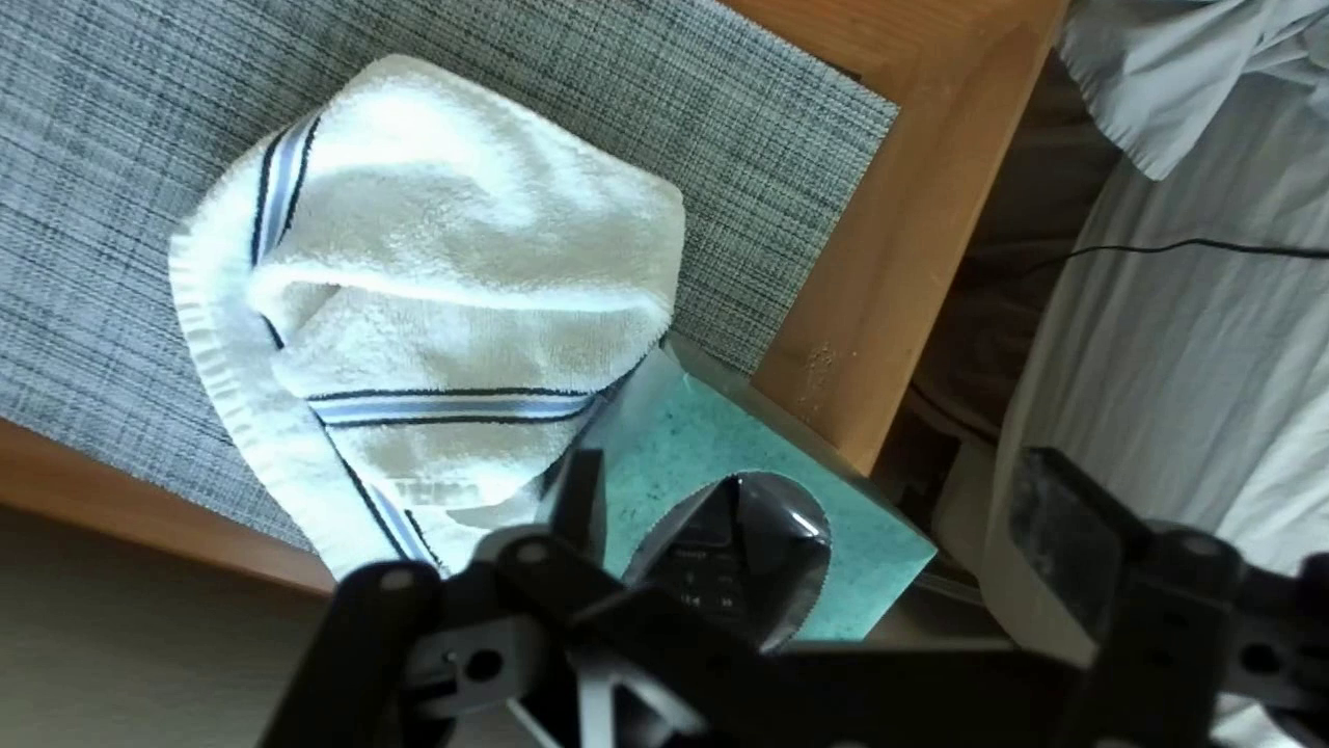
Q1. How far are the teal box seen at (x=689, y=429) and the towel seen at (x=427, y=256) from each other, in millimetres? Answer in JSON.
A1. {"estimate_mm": 152}

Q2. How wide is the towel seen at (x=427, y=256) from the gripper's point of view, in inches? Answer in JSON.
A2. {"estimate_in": 7.4}

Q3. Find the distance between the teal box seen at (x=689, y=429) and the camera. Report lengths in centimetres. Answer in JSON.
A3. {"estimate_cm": 25.6}

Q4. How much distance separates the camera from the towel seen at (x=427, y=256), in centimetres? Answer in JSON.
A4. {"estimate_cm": 33.1}

